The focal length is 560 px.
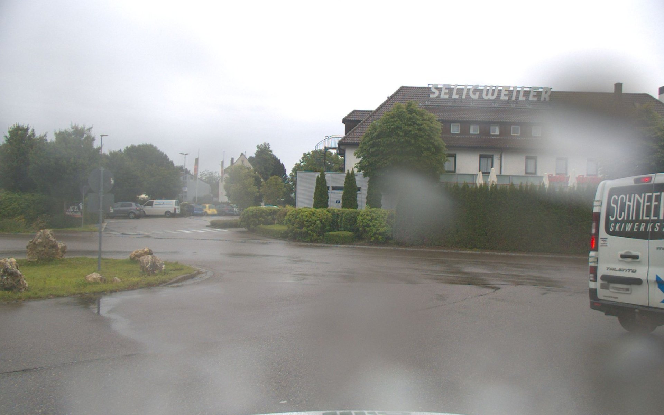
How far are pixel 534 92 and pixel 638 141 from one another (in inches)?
1048

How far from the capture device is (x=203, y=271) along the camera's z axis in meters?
13.9

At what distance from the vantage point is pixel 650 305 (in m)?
6.33

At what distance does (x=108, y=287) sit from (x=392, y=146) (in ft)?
73.5

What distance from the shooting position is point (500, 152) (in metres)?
47.6

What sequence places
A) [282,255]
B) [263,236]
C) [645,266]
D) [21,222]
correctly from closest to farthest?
[645,266] < [282,255] < [263,236] < [21,222]

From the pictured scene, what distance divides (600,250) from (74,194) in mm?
35304

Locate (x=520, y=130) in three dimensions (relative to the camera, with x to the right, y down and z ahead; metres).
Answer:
(15.73, -6.06, 47.90)

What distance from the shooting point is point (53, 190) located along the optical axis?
1384 inches

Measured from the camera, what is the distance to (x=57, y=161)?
34.8 m

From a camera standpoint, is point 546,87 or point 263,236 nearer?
point 263,236

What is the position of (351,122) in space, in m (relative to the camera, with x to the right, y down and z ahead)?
(1.31, -7.21, 52.12)

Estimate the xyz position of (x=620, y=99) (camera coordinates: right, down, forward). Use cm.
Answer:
(2608, -920, 5143)

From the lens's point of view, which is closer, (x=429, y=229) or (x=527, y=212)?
(x=527, y=212)

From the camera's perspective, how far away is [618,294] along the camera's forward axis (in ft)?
21.8

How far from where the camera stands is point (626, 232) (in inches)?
264

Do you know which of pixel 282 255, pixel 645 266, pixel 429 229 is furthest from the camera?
pixel 429 229

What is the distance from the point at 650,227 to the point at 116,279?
10.0 metres

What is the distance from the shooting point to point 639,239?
21.3 ft

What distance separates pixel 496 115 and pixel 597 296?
1748 inches

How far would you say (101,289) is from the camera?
387 inches

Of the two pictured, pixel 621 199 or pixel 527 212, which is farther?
pixel 527 212

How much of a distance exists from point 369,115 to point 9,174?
2968cm
